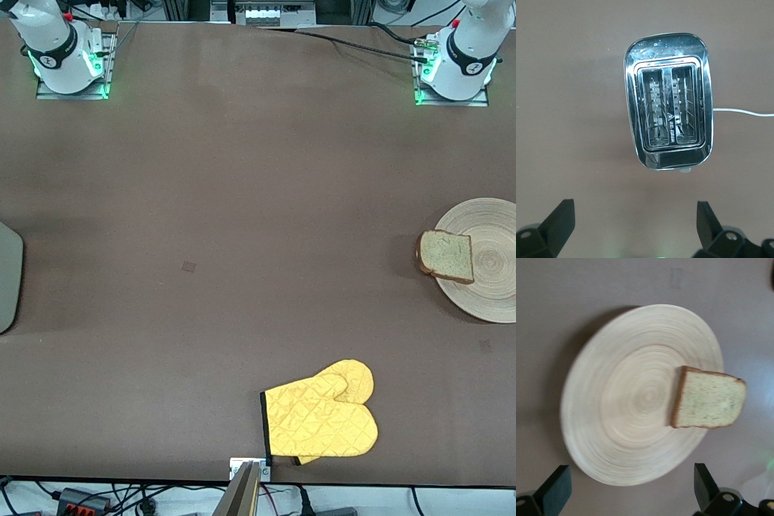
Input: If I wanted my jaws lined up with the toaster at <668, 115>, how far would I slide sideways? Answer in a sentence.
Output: The arm's lateral step to align the jaws with the toaster at <668, 115> is 4.4 cm to the right.
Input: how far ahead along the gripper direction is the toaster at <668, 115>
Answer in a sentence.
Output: Counting only the direction the gripper points, the toaster at <668, 115> is ahead of the jaw tips by 22.7 cm.
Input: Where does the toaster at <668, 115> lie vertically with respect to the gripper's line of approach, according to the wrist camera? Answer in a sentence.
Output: Measured in the wrist cam image, the toaster at <668, 115>'s vertical distance from the end effector's aim line is 6.0 cm up.
